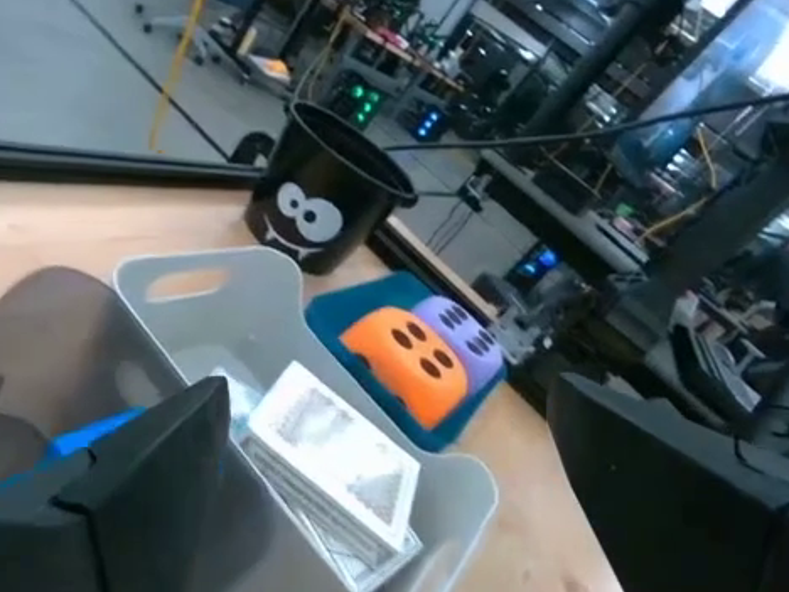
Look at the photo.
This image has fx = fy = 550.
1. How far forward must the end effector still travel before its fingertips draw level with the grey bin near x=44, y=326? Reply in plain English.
Around 11.0 cm forward.
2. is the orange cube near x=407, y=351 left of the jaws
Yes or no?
No
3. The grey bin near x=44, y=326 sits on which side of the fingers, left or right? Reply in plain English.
Easy: left.
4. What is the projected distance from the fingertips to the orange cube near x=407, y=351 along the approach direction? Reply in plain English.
21.3 cm more.
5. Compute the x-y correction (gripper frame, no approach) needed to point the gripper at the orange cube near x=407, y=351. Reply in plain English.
It's 3.4 cm right and 9.2 cm down in the gripper's frame.
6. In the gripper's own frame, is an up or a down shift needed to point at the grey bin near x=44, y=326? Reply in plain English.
For pointing at the grey bin near x=44, y=326, the required vertical shift in gripper coordinates is down.
